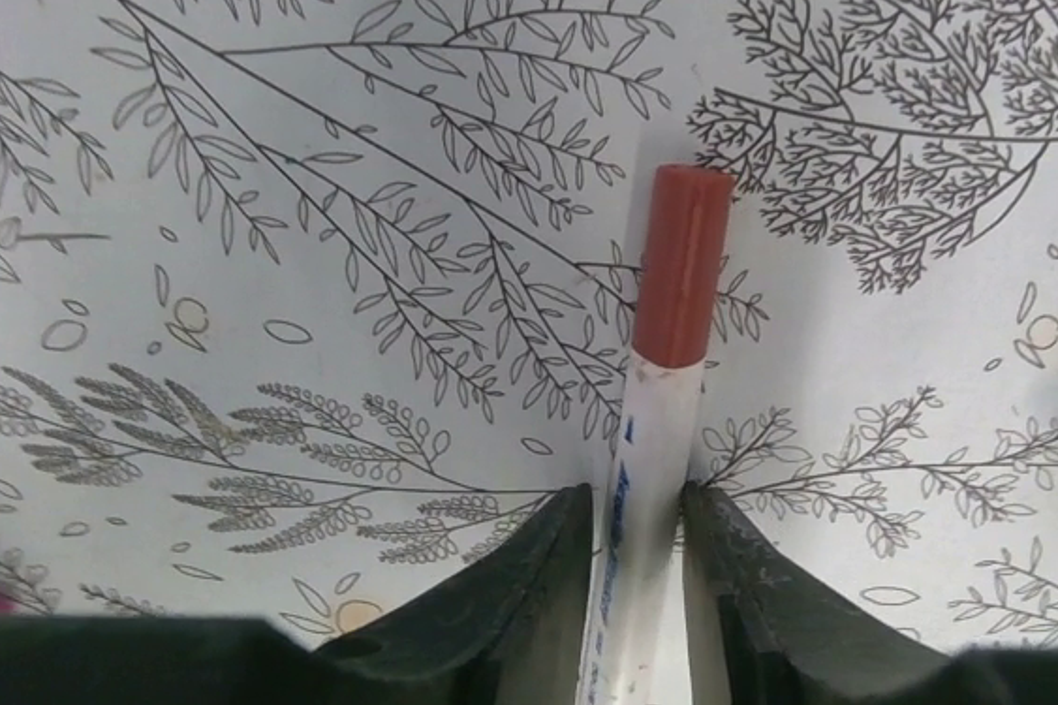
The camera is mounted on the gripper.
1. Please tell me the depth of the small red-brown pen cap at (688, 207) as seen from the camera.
approx. 121 millimeters
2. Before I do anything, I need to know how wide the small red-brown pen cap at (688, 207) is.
approx. 12 millimeters
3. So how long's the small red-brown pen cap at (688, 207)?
approx. 31 millimeters
